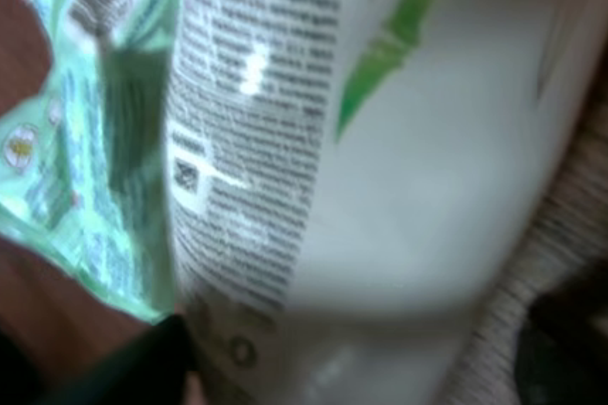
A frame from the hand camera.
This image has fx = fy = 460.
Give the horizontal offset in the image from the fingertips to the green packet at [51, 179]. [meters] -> 0.084 left
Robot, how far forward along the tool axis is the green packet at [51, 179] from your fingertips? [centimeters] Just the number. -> 4.2
